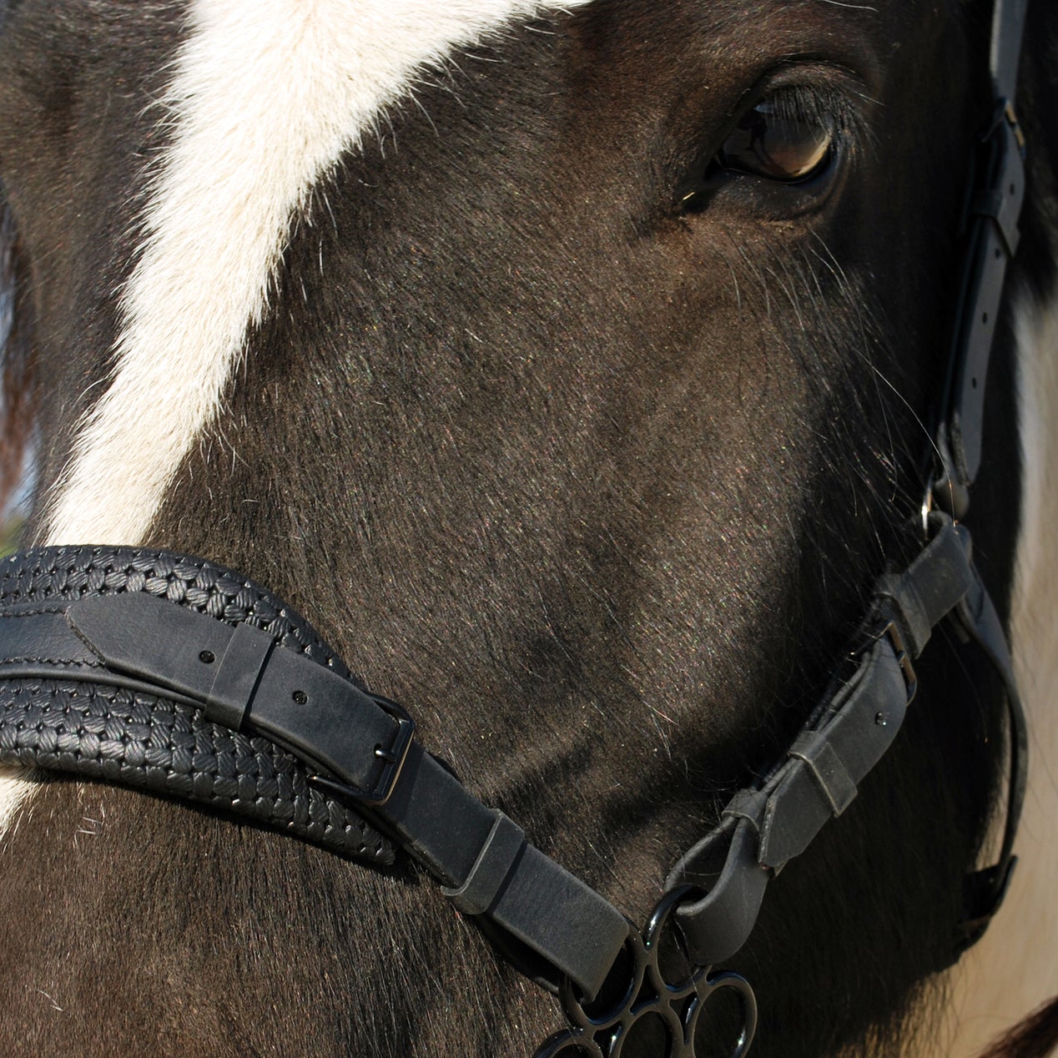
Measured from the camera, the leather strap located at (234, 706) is 58.5 cm away.
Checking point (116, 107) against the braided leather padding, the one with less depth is the braided leather padding.
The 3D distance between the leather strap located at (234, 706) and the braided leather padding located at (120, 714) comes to 3.4 cm.
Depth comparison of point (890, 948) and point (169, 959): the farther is point (890, 948).
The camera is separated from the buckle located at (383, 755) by 59.3 cm.
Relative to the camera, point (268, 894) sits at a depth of 58.7 cm.
